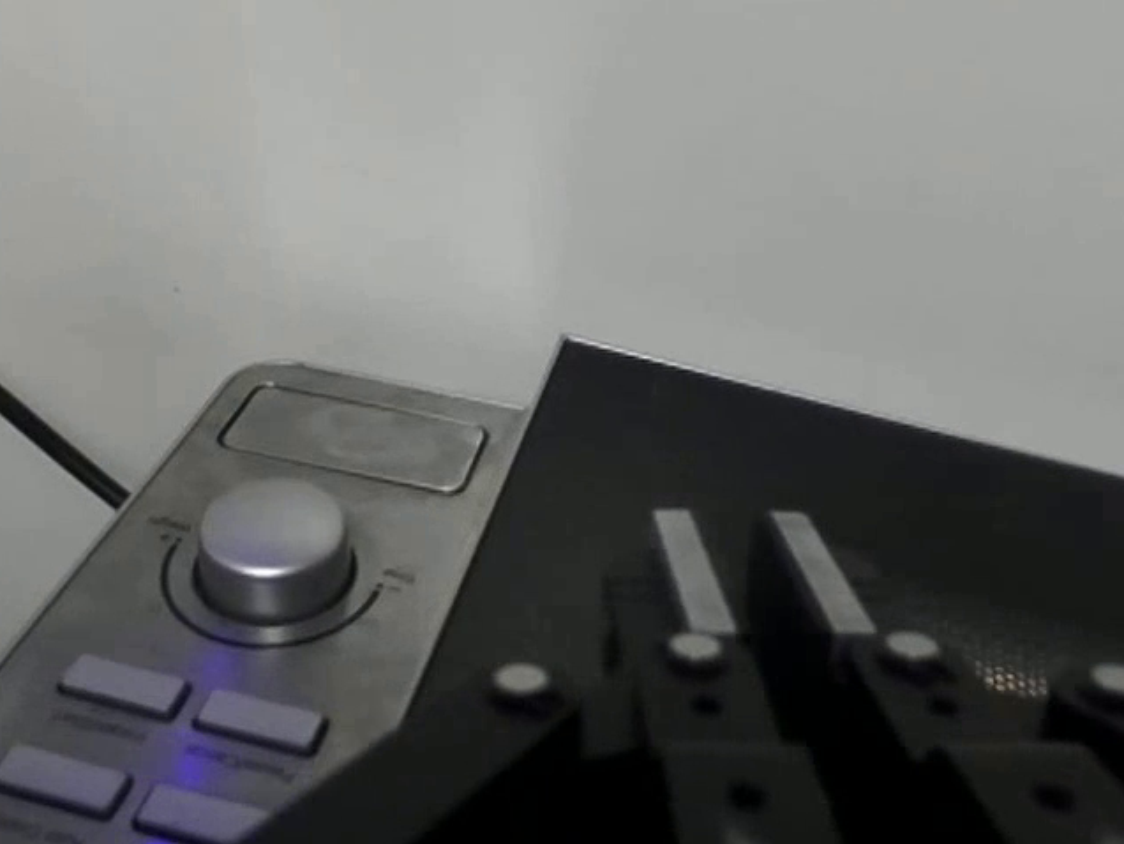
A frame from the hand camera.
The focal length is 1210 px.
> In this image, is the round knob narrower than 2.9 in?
yes
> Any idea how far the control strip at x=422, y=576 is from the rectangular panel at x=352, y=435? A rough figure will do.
Looks like 2 in.
